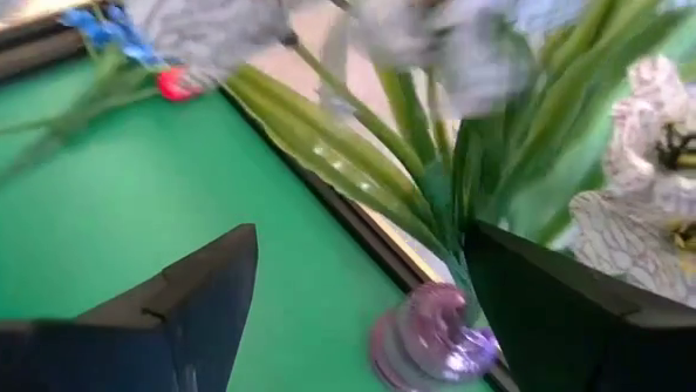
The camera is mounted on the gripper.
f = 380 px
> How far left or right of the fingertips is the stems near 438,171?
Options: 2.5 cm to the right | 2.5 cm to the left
2.5 cm to the right
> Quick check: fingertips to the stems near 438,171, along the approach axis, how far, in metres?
0.013 m
